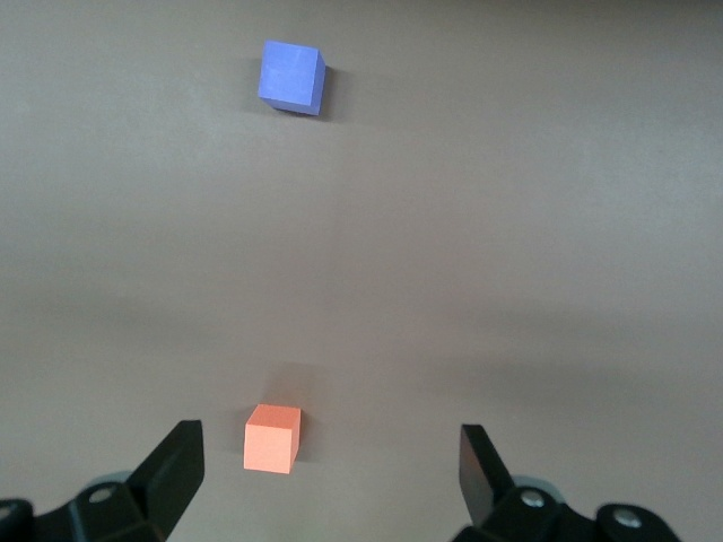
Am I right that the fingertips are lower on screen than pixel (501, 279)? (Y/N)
Y.
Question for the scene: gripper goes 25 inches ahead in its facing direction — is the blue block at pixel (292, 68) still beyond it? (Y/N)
N.
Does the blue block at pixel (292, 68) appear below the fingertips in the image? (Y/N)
N.
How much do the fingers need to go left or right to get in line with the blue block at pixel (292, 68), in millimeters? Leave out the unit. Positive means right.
-65
